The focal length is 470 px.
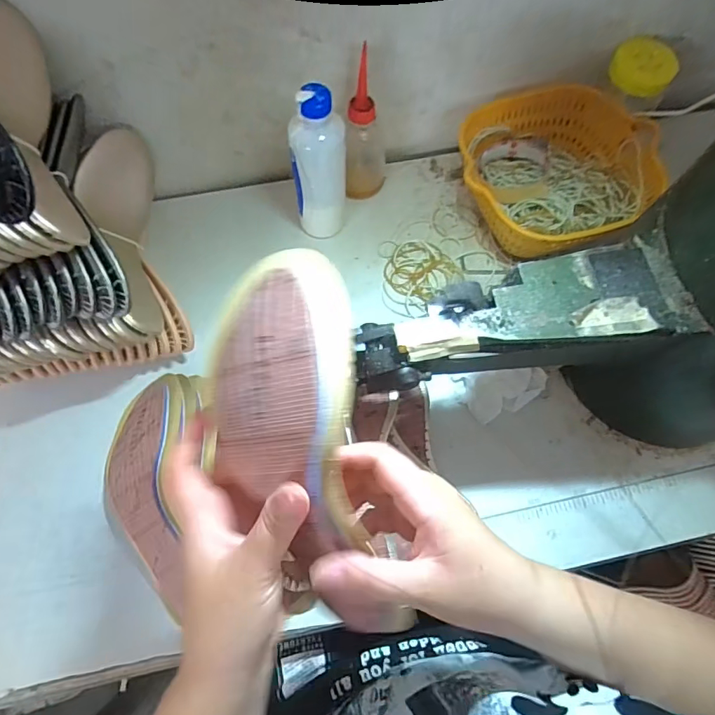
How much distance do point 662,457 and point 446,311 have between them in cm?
32.7

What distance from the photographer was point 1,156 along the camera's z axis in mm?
250

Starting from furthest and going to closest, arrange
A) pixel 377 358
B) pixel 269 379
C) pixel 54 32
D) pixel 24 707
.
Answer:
pixel 24 707 > pixel 54 32 > pixel 377 358 > pixel 269 379

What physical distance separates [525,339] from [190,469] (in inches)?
9.60

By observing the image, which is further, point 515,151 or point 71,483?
point 515,151

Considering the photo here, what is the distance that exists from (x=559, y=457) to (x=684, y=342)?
6.98 inches

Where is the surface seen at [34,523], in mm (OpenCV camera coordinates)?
(-323, 166, 459)

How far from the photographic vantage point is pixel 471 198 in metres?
0.595

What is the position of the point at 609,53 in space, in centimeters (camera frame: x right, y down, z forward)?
(28.8, -34.5, 54.9)

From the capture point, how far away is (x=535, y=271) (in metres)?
0.353

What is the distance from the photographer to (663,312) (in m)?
0.340

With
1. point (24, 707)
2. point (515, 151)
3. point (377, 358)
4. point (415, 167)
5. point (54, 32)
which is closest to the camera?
point (377, 358)

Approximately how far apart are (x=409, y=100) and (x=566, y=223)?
0.233m

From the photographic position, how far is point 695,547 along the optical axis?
0.855 m

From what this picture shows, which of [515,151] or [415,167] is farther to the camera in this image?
[415,167]

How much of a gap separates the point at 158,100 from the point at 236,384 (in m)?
0.394

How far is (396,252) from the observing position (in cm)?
57.1

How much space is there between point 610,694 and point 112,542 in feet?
1.428

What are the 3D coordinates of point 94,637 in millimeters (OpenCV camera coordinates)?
(-244, 261, 420)

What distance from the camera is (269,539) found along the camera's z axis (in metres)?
0.234

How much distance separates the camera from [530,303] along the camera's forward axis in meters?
0.344

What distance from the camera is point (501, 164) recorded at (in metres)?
0.558
